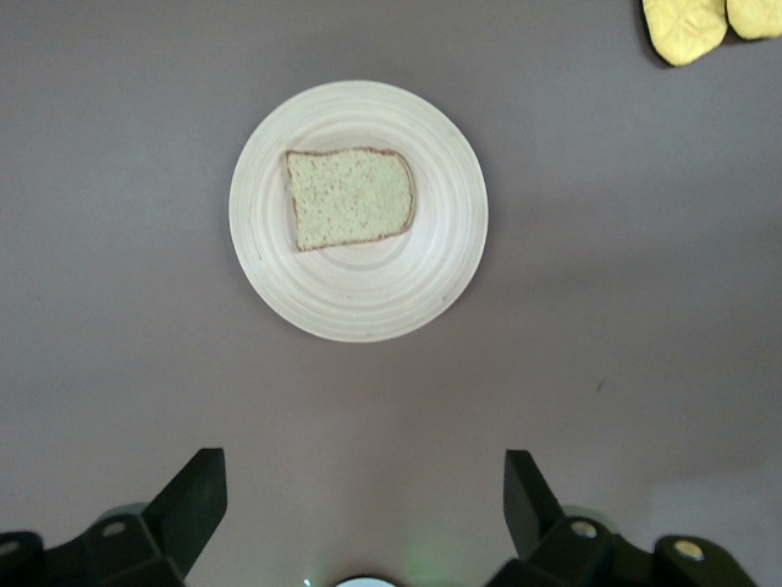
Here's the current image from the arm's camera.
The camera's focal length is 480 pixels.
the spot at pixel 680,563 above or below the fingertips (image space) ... below
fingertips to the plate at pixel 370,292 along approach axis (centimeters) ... 43.2
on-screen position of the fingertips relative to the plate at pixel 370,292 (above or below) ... below
